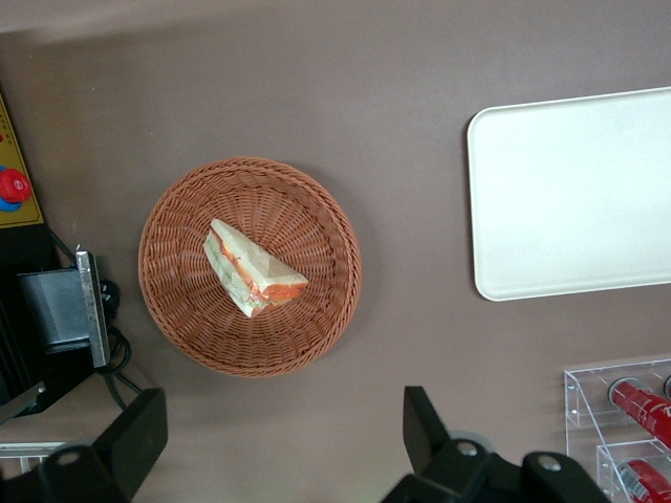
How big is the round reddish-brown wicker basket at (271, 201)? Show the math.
True span ≈ 29.2 cm
Edges: (170, 187), (330, 347)
Span in pixels = √((330 - 170)² + (347 - 187)²) = 226 px
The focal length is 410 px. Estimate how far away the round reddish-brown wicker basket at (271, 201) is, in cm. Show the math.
Distance from the camera = focal length × true span / span in pixels = 410 × 29.2 / 226 = 53.0 cm
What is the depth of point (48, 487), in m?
0.088
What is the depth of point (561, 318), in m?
0.594
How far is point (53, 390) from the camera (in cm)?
51.1
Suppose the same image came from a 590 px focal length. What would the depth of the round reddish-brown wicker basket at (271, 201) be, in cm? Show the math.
Distance from the camera = focal length × true span / span in pixels = 590 × 29.2 / 226 = 76.2 cm
